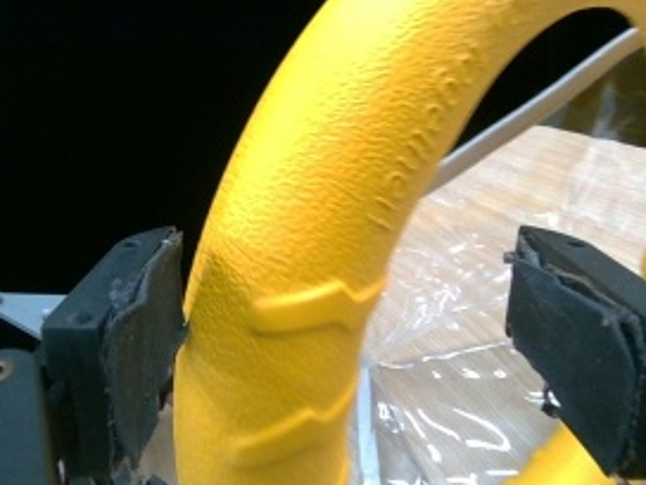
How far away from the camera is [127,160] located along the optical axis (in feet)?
3.568

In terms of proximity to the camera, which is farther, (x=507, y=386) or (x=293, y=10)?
(x=293, y=10)

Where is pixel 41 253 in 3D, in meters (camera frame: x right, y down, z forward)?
(-0.609, 0.023, 1.088)

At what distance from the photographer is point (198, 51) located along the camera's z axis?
41.60 inches

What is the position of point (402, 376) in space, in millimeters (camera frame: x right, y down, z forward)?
(56, 95, 372)

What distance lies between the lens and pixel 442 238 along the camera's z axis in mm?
494

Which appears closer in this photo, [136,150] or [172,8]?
[172,8]

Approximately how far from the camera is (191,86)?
1.083 meters

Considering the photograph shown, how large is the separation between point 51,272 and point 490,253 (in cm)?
99.7

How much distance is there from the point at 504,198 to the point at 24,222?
0.959m

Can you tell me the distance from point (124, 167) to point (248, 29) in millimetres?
397

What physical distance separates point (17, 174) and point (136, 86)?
0.969 ft

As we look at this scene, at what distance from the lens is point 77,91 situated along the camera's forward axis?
986mm

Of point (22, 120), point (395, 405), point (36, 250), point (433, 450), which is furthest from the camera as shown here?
point (36, 250)

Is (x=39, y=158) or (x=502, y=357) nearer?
(x=502, y=357)

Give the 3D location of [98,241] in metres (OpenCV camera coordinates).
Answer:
(-0.502, -0.003, 1.133)

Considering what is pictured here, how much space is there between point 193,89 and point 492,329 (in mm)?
901

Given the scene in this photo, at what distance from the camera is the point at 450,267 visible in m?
0.456

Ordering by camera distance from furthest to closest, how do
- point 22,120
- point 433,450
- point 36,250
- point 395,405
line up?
1. point 36,250
2. point 22,120
3. point 395,405
4. point 433,450

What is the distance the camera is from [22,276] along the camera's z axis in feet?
3.580

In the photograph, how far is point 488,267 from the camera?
1.446 feet

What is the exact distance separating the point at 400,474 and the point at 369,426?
3.9 cm

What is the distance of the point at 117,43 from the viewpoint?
981mm
